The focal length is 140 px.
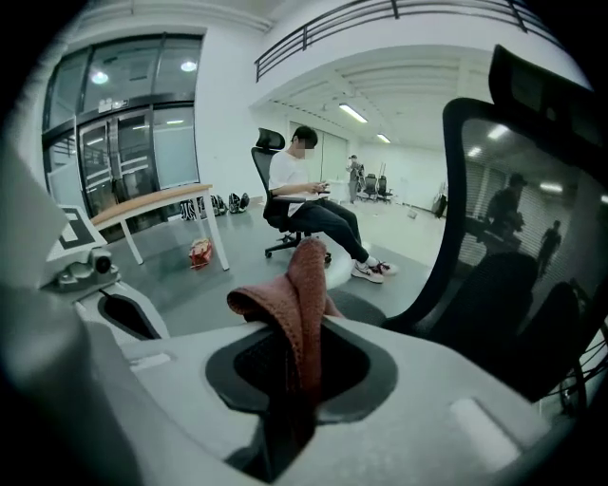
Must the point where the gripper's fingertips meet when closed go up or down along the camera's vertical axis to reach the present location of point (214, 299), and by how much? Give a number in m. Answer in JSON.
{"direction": "down", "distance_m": 0.350}

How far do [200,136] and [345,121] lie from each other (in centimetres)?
390.1

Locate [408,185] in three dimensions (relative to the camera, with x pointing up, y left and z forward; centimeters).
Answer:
(234.9, -404.6, 473.9)

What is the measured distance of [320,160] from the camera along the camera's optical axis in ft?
14.43

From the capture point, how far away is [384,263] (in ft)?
3.67

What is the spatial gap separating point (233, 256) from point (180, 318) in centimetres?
78.3

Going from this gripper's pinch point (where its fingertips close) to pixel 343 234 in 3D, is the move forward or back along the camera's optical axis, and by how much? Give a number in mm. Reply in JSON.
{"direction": "forward", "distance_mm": 893}

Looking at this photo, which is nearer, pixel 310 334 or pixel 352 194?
pixel 310 334

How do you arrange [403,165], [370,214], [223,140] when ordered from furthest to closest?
1. [403,165]
2. [370,214]
3. [223,140]

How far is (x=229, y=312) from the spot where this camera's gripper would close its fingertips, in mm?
972

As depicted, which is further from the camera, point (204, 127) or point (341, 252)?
point (204, 127)

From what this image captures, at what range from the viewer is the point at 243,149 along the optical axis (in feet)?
8.88

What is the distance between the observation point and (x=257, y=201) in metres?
3.44

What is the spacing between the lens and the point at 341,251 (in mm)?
1552

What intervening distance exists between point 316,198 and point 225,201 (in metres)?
2.69

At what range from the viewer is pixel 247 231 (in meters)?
1.97

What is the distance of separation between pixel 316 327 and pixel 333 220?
953 millimetres

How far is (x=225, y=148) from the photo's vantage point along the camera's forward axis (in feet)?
8.01

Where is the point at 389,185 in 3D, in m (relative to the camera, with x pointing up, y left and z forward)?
(2.461, -3.452, 5.216)

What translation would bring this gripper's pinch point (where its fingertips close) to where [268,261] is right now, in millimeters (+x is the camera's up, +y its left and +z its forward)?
(-109, 364, 1254)

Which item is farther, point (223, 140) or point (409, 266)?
point (223, 140)

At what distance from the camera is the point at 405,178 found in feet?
15.57

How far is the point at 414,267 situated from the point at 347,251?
0.88 m

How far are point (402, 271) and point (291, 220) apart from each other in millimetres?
1160

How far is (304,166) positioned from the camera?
1134mm

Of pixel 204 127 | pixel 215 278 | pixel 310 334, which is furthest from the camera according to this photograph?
pixel 204 127

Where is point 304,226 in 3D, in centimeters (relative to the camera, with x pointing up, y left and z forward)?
(13.8, 1.6, 106.2)
